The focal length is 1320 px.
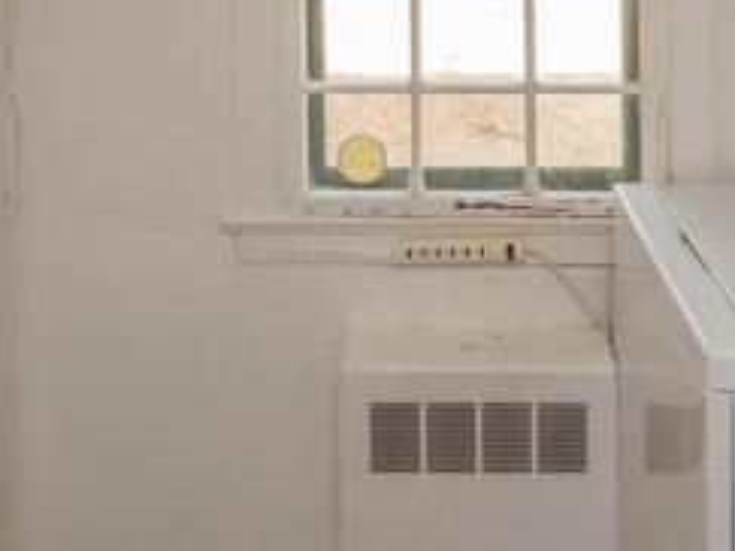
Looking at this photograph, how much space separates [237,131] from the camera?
2757 mm

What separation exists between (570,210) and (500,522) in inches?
26.2

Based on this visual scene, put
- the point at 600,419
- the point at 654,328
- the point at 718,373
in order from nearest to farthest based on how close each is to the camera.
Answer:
the point at 718,373 < the point at 654,328 < the point at 600,419

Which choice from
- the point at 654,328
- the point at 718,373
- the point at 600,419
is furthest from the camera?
the point at 600,419

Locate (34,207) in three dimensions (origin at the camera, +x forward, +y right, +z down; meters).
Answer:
(2.80, -0.69, -0.14)

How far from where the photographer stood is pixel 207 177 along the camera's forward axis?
9.12 feet

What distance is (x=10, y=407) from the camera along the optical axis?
111 inches

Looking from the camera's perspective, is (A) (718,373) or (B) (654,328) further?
(B) (654,328)

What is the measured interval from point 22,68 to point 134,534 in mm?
1004

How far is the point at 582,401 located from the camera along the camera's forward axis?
2504 mm

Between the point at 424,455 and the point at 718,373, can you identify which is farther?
the point at 424,455

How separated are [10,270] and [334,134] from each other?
73cm

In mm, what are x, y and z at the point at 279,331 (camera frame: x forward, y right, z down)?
(2808, -182, 117)

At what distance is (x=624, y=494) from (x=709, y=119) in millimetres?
802

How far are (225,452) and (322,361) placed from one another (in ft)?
0.93

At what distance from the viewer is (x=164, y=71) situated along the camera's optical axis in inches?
108

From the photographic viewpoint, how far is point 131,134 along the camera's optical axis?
9.10 ft

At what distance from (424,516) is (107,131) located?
1024 millimetres

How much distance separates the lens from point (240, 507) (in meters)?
2.85

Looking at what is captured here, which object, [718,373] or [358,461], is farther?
[358,461]

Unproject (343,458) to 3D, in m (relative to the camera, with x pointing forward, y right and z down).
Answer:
(2.54, -0.04, 0.35)

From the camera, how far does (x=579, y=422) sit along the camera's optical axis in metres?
2.51

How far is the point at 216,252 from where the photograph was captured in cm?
279
